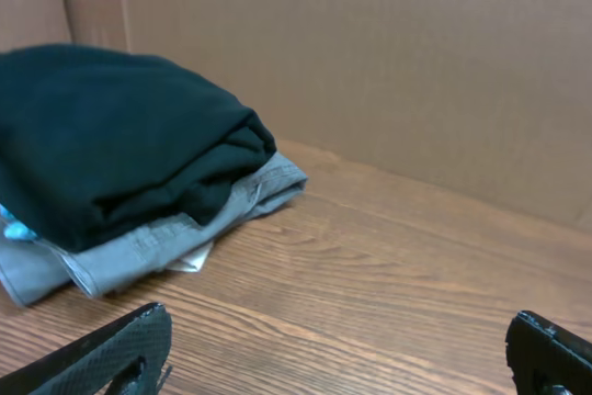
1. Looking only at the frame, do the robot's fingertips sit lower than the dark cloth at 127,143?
Yes
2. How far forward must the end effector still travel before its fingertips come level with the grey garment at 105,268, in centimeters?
11.9 centimeters
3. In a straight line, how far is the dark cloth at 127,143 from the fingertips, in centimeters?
23.4 centimeters
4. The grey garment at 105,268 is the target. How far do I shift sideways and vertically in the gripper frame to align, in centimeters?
Left by 15.7 centimeters; down by 7.2 centimeters
